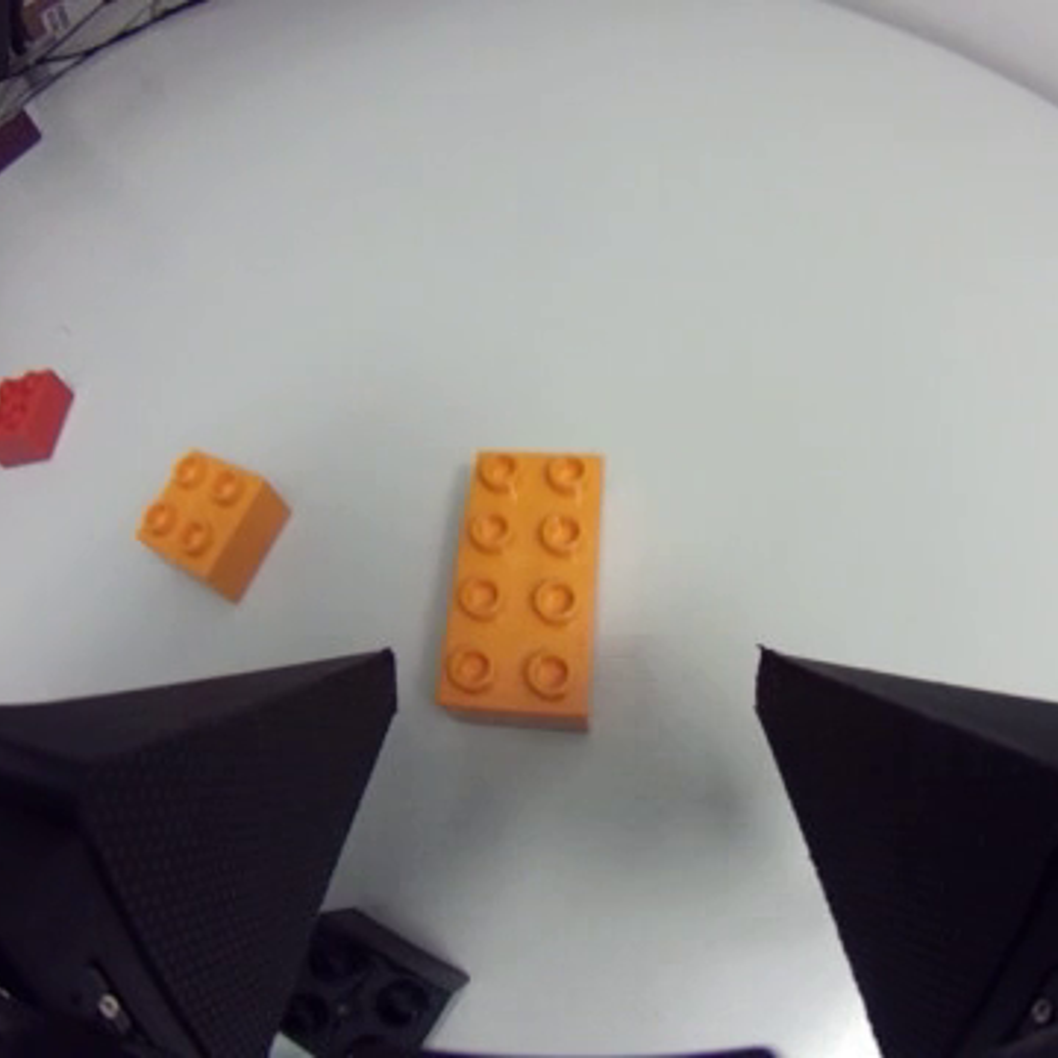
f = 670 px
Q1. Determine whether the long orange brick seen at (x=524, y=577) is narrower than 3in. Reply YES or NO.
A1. YES

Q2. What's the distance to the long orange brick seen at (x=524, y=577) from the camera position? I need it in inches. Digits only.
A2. 5.7

